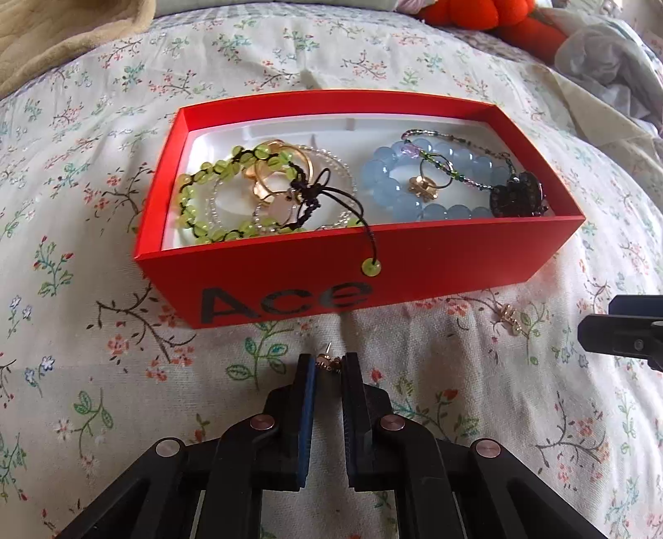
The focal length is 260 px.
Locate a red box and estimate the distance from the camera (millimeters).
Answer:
(289, 273), 100 millimeters

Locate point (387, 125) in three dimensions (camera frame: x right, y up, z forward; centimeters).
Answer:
(2.9, 8.1, 14.5)

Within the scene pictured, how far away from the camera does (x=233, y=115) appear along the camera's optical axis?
0.132 metres

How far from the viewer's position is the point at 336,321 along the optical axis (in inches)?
5.30

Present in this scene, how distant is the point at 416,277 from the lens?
11.8 centimetres

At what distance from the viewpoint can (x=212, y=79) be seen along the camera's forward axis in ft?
0.877

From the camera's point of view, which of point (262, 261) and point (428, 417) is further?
point (428, 417)

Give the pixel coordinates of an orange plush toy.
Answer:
(489, 16)

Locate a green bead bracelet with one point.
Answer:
(194, 199)

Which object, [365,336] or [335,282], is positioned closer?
[335,282]

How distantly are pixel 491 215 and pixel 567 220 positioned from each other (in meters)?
0.036

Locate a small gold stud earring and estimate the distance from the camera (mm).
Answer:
[327, 362], 123 mm

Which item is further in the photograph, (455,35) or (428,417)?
(455,35)

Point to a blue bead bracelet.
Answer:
(385, 182)

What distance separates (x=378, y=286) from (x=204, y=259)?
6.6 cm

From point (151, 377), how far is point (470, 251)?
13.8 centimetres

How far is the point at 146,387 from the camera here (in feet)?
0.343

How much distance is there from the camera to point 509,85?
1.106 ft

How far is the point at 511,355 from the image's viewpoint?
125mm

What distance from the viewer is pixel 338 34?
0.970 feet

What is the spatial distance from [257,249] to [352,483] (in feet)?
0.228

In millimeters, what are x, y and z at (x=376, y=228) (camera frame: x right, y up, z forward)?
(13, 15, 87)
